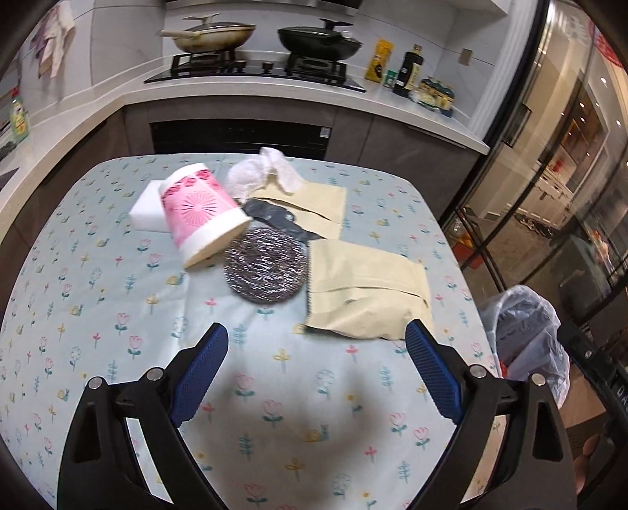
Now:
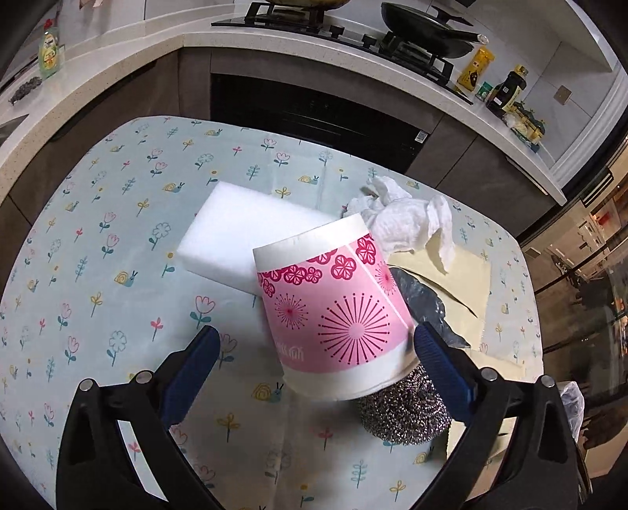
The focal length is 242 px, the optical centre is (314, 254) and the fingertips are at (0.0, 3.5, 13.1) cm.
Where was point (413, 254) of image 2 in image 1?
[265, 189]
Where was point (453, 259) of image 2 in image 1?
[300, 187]
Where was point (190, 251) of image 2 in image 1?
[135, 212]
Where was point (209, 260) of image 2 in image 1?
[146, 213]
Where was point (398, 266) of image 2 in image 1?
[253, 197]
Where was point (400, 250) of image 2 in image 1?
[255, 189]
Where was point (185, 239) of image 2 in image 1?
[132, 208]
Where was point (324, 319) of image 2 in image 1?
[182, 205]
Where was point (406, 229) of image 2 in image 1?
[251, 173]
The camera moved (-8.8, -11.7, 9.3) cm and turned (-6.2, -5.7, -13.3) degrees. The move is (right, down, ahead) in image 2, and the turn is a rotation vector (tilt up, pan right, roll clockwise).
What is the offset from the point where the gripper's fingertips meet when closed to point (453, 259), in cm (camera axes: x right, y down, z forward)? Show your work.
In image 1: (300, 187)
Lens distortion: too large to triangulate
Estimated depth ≈ 18.8 cm
Right of the camera ≈ 12.2 cm
Down from the camera ≈ 0.4 cm
Offset = (right, down, depth) − fingertips = (12.2, 0.4, 18.8) − (0.0, 3.5, 13.1) = (12.2, -3.1, 5.7) cm
Between the fingers? no
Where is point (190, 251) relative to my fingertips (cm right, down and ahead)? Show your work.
In image 1: (135, 212)
Lens distortion: too large to triangulate
Estimated depth ≈ 14.1 cm
Right of the camera ≈ -8.0 cm
Down from the camera ≈ -0.2 cm
Offset = (right, down, depth) − fingertips = (-8.0, -0.2, 14.1) − (0.0, 3.5, 13.1) = (-8.0, -3.7, 1.0) cm
Between the fingers? no
